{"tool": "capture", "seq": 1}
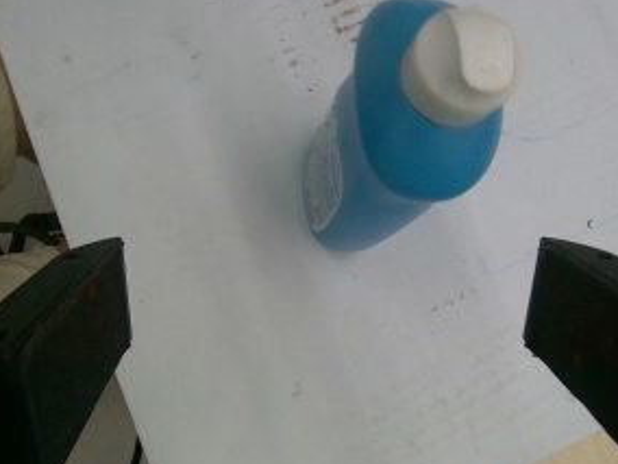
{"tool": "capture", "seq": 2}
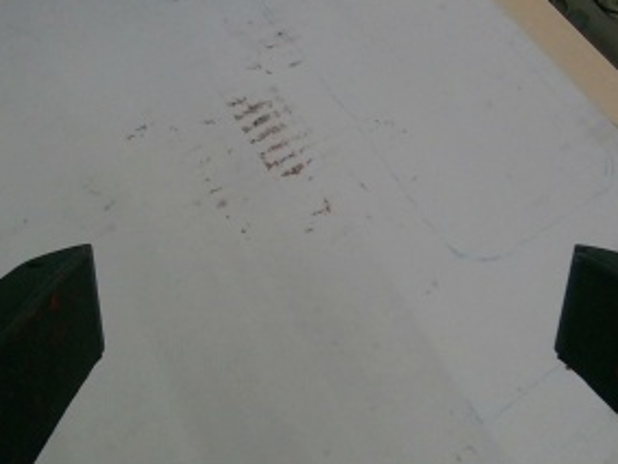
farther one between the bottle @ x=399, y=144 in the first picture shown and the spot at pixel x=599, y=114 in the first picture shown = The spot at pixel x=599, y=114 in the first picture shown.
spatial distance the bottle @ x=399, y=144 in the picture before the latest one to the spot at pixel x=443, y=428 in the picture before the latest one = 222 millimetres.
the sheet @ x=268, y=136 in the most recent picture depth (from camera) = 322 millimetres.
